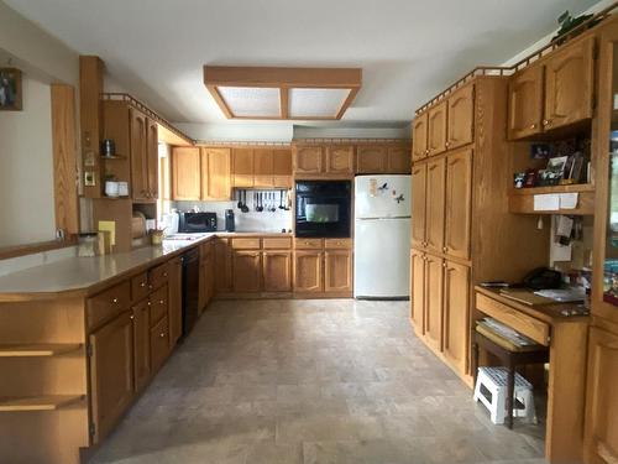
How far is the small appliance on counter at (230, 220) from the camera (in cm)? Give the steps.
Edges: (230, 209), (230, 232)
True span ≈ 32.7 cm
Span in pixels = 232 − 209 = 23 px
Focal length ≈ 360 px
Depth = focal length × true span / span in pixels = 360 × 32.7 / 23 = 511.8 cm
